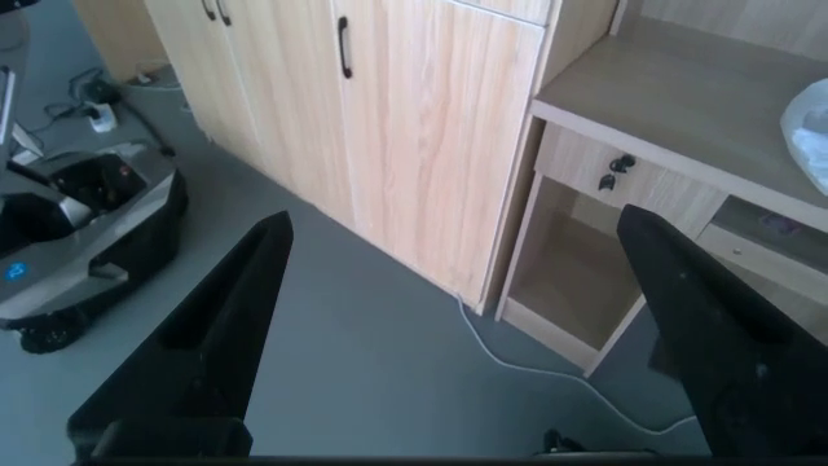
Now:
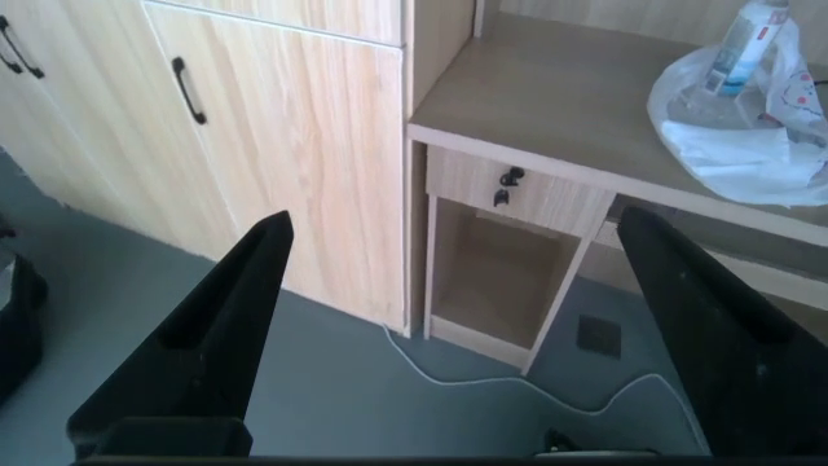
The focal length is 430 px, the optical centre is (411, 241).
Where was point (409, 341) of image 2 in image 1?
[480, 318]
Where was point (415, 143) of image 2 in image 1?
[536, 118]
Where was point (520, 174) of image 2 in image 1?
[631, 162]
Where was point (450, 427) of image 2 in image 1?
[504, 405]
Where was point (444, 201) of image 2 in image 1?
[548, 180]
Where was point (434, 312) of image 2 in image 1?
[510, 295]
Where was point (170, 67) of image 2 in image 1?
[335, 25]
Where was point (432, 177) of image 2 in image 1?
[543, 154]
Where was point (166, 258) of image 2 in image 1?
[281, 199]
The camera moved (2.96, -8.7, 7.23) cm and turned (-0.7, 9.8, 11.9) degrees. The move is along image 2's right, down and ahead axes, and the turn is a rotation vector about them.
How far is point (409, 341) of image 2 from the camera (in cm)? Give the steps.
In image 1: (480, 318)
Lens distortion: small
Corrected for the turn = (480, 318) rotated by (0.7, -9.8, -11.9) degrees = (420, 303)
Parallax in y = 303 − 341 = -38 px
Pixels from centre = 303 − 241 = 62 px
Depth = (focal length × move down − pixels from centre × move ahead) / parallax = (430 × (-8.7) − 62 × 7.23) / (-38) = (-3741 − 448.26) / (-38) = -4189.26 / (-38) = 110.2 cm
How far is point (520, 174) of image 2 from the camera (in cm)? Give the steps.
In image 1: (631, 162)
Lens distortion: small
Corrected for the turn = (631, 162) rotated by (0.7, -9.8, -11.9) degrees = (526, 128)
Parallax in y = 128 − 174 = -46 px
Pixels from centre = 128 − 241 = -113 px
Depth = (focal length × move down − pixels from centre × move ahead) / parallax = (430 × (-8.7) − (-113) × 7.23) / (-46) = (-3741 − (-816.99)) / (-46) = -2924.01 / (-46) = 63.6 cm
